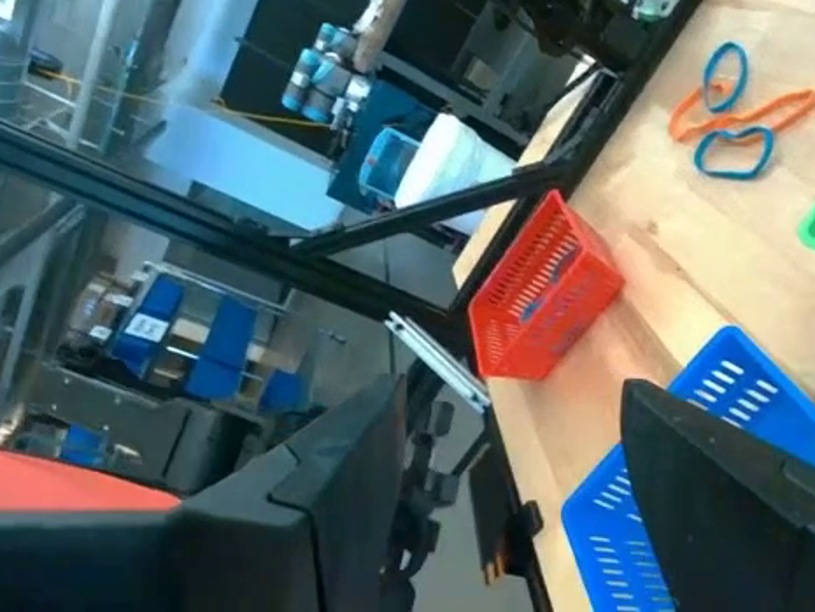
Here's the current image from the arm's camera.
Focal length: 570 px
the red basket near (530,328) horizontal offset from tool tip	right 1.7 in
the blue basket near (733,383) horizontal offset from tool tip	right 5.2 in
fingertips to the red basket near (530,328) along approach axis	13.1 in
